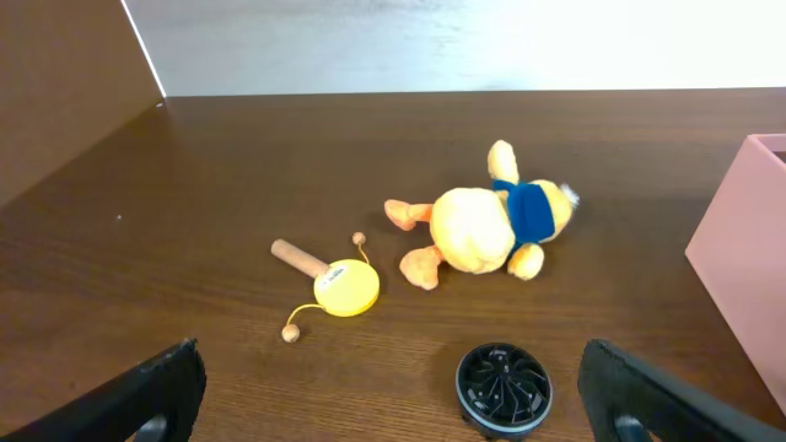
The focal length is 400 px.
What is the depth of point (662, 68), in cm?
53.0
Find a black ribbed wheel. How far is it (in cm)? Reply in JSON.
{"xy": [504, 382], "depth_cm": 21.8}
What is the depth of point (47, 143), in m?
0.510
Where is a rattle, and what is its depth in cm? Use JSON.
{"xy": [348, 278], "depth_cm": 30.8}
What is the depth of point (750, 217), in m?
0.241
